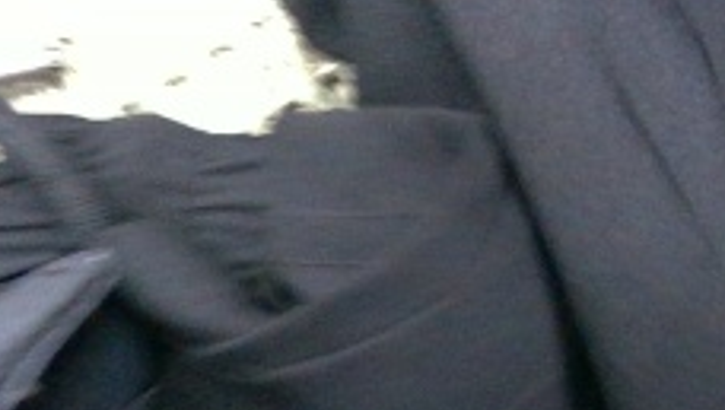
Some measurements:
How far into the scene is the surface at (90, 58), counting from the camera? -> About 15 cm
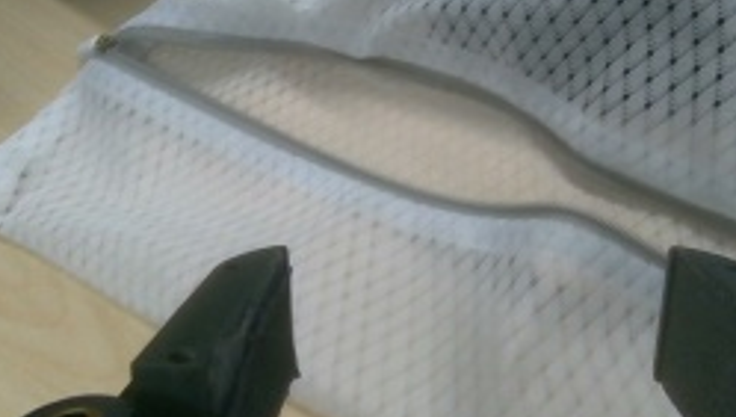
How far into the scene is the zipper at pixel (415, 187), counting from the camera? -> About 21 cm
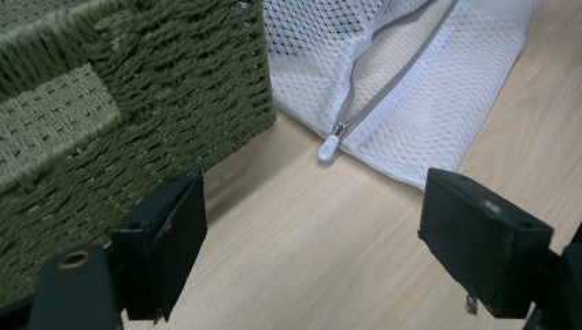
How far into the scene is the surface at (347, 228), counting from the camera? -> About 18 cm
